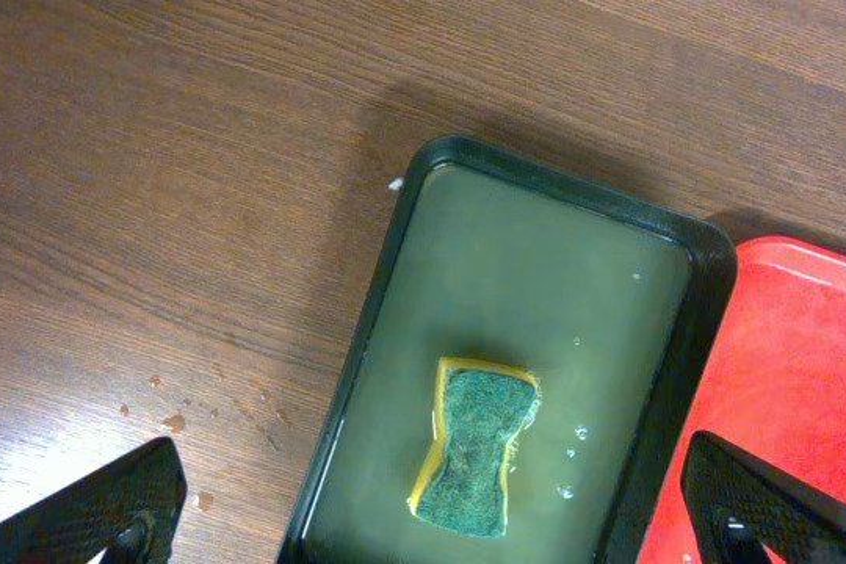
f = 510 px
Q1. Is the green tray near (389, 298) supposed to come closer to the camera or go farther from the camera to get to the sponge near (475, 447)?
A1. Closer

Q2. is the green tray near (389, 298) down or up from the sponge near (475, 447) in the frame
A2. Up

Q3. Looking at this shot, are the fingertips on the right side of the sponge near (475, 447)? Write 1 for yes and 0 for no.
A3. 0

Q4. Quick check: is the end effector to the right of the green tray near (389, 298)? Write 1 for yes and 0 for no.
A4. 1

